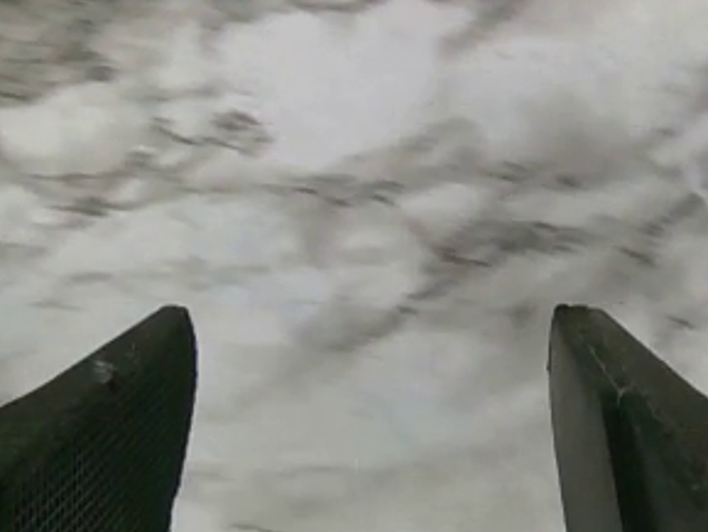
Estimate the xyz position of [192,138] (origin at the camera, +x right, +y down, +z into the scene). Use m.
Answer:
(-0.040, -0.032, 0.269)

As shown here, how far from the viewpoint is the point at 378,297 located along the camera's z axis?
27.3cm

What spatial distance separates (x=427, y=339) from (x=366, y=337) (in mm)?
16

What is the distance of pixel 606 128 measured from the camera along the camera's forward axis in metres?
0.268

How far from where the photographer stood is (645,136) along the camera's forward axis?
26.8cm

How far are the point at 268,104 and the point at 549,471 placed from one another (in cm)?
12.0

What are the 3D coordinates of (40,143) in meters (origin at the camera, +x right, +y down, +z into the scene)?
(-0.078, -0.031, 0.270)

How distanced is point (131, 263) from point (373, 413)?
0.072m

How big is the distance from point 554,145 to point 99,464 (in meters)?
0.189

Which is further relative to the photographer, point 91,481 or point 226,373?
point 226,373

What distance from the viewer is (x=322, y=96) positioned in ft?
0.878

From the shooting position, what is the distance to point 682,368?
275 millimetres

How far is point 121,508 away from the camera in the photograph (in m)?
0.110

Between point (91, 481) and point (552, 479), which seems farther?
point (552, 479)

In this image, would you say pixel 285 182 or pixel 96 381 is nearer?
pixel 96 381

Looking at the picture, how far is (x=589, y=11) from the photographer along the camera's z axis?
10.41 inches

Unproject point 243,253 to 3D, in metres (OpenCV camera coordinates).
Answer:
(-0.027, -0.003, 0.272)

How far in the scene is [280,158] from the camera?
0.269 m

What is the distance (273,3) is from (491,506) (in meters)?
0.141

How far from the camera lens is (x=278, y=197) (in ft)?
0.888

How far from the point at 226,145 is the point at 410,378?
0.248 ft
